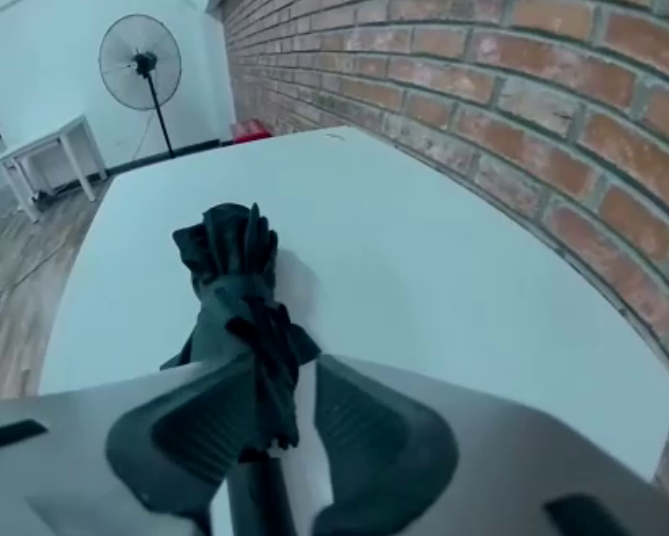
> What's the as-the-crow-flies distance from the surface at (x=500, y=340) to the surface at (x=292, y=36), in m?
0.992 m
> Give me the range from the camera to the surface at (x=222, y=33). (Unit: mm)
I'd say 1437 mm.
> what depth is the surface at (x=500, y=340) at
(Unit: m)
I'd say 0.212 m.
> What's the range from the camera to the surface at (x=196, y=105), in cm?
182.4 cm, roughly.
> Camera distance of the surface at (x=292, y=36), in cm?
62.6 cm from the camera.
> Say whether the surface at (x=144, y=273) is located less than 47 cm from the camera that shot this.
Yes.
